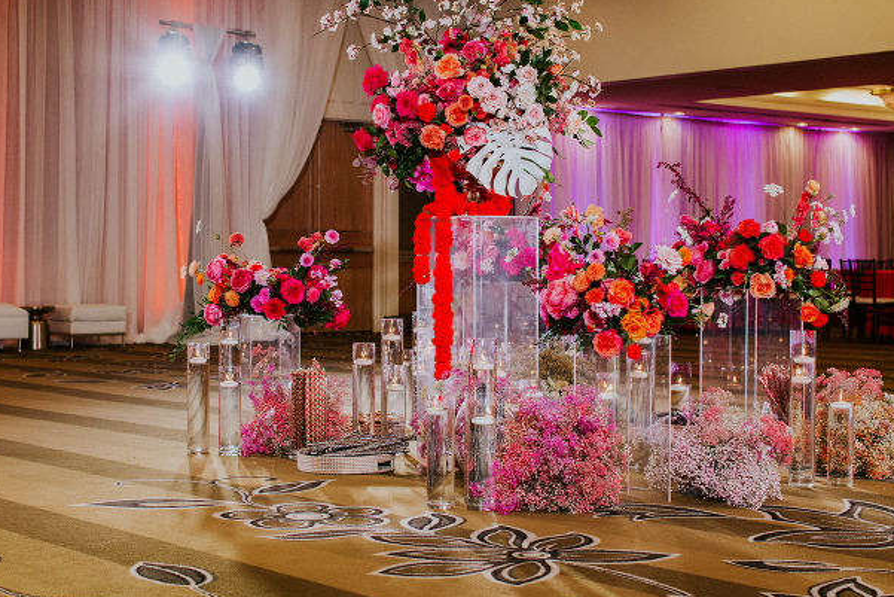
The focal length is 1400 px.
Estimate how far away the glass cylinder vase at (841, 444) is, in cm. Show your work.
Edges: (840, 391), (840, 484)
True size ≈ 36.9 cm
Size in pixels = 484 − 391 = 93 px
Distance = focal length × true size / size in pixels = 1400 × 36.9 / 93 = 555.5 cm
